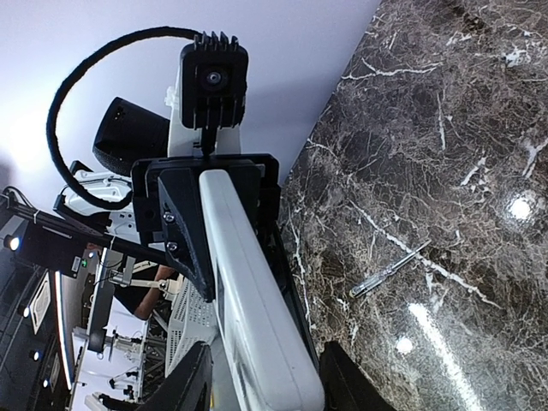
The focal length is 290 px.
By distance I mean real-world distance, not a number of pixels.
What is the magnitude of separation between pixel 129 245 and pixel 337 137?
2.050 ft

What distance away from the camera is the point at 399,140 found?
0.37 meters

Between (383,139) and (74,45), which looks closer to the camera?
(383,139)

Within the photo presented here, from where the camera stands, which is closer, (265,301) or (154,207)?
(265,301)

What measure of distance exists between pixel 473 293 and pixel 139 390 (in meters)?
3.65

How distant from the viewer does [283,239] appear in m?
0.61

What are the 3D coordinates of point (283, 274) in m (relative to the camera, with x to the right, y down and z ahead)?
(0.034, 0.129, 0.548)

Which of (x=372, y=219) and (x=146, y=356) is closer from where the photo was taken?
(x=372, y=219)

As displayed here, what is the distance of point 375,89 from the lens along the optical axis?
17.80 inches

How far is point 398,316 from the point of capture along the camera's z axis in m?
0.28

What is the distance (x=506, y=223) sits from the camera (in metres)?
0.20

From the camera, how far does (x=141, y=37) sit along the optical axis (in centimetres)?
14.4

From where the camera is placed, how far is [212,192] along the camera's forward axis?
0.445 ft

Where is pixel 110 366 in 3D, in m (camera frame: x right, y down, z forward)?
(-1.844, 1.900, 2.805)

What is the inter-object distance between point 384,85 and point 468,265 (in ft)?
1.08

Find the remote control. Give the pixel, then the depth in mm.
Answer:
(248,300), 84 mm

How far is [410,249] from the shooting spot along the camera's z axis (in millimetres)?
300

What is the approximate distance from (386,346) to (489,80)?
32.0 centimetres
